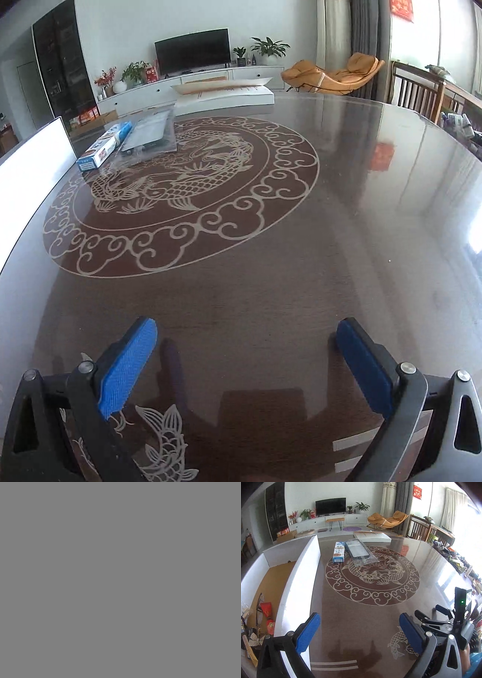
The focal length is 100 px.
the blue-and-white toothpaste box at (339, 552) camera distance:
356 mm
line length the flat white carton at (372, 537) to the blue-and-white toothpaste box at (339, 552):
250 mm
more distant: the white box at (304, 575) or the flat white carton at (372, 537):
the flat white carton
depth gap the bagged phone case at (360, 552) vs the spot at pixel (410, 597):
133 mm
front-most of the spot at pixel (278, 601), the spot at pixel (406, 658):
the spot at pixel (406, 658)
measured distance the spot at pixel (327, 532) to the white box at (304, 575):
2425 mm
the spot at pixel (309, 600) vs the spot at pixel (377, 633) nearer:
the spot at pixel (377, 633)
